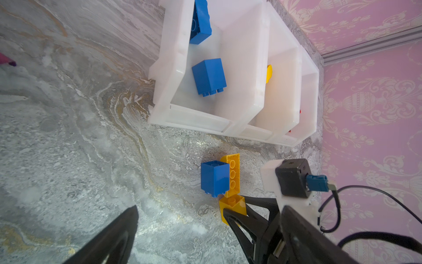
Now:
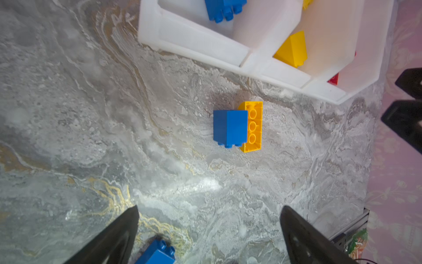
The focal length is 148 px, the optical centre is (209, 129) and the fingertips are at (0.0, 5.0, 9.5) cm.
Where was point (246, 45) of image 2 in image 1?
[228, 119]
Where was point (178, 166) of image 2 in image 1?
[171, 217]
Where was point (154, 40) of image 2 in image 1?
[162, 123]
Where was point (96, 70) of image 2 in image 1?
[107, 144]
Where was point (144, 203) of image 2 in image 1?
[139, 260]
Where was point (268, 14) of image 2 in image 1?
[242, 100]
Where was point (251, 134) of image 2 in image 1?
[232, 180]
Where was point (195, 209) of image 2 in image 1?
[185, 256]
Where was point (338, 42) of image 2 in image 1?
[288, 110]
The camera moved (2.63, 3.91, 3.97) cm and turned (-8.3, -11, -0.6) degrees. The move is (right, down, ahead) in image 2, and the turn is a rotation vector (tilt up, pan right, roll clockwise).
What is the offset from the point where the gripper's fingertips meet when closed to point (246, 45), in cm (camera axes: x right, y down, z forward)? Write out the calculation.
Same point in image 1: (228, 119)
Lens distortion: small, but non-square pixels can throw off triangulation
Estimated depth: about 16.7 cm
Right of the camera: about 4.2 cm
Down from the camera: about -8.9 cm
Offset = (right, down, depth) - fingertips = (4.2, -8.9, 16.7) - (0.0, 5.0, 9.5) = (4.2, -13.9, 7.2) cm
Between the fingers? no
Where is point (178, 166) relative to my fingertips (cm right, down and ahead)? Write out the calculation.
Same point in image 1: (171, 217)
Lens distortion: small
Without the rotation = (171, 217) rotated by (8.3, 11, 0.6) degrees = (201, 188)
Disparity in x = 201 - 178 = 23 px
Pixels from centre = 201 - 209 = -8 px
Depth = (focal length * move right - pixels from centre * move ahead) / disparity = (148 * 2.63 - (-8) * 3.97) / 23 = (389.24 - (-31.76)) / 23 = 421 / 23 = 18.3 cm
Right of the camera: about -3.8 cm
Down from the camera: about 4.2 cm
Offset = (right, down, depth) - fingertips = (-3.8, 4.2, 18.3) - (0.0, 5.0, 9.5) = (-3.8, -0.8, 8.8) cm
Between the fingers? no
